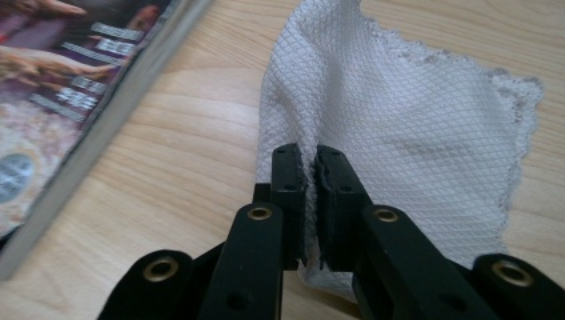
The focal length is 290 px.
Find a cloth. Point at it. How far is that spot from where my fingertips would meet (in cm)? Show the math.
Where the fingertips would meet: at (304, 176), depth ≈ 11.2 cm
Cloth: at (412, 120), depth ≈ 11.9 cm
Ahead = object depth − fingertip depth = 11.9 − 11.2 = 0.7 cm
Right of the fingertips ≈ 4.5 cm
Down from the fingertips ≈ -2.3 cm
Total distance = √(ahead² + right² + down²) = √(0.7² + 4.5² + (-2.3)²) = 5.1 cm
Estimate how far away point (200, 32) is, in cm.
16.6
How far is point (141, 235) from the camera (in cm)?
12.5
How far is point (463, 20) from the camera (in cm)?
15.8
